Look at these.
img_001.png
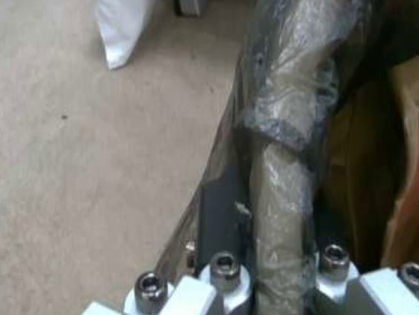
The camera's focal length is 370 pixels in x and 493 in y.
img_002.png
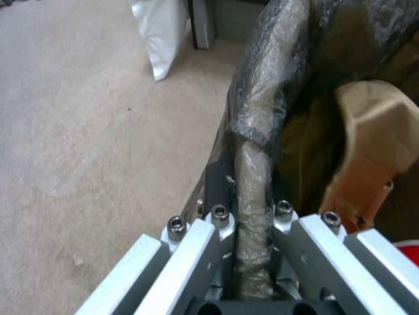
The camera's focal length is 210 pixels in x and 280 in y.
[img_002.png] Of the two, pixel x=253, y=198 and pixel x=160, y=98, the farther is pixel x=160, y=98.
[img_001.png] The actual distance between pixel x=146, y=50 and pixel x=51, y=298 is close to 481 mm.
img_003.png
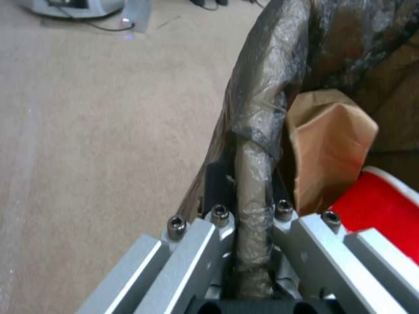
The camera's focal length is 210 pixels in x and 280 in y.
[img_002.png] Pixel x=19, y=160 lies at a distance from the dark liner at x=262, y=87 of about 878 mm.
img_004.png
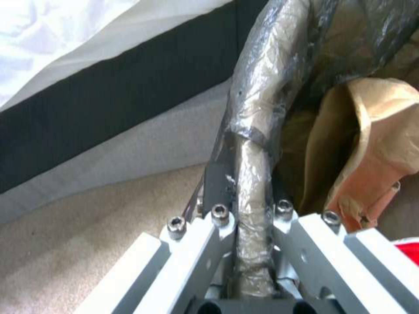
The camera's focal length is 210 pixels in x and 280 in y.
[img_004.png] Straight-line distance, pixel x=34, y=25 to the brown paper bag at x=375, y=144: 348 mm.
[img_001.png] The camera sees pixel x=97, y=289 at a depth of 556 mm.
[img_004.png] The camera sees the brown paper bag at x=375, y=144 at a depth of 147 mm.
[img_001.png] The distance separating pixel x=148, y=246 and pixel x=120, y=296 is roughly 74 mm.
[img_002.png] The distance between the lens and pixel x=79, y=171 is 651 mm.
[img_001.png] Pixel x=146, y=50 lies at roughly 868 mm from the camera.
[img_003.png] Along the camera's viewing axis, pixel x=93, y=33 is 1122 mm out.
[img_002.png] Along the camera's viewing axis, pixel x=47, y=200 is 613 mm out.
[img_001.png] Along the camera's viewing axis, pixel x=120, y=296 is 544 mm out.
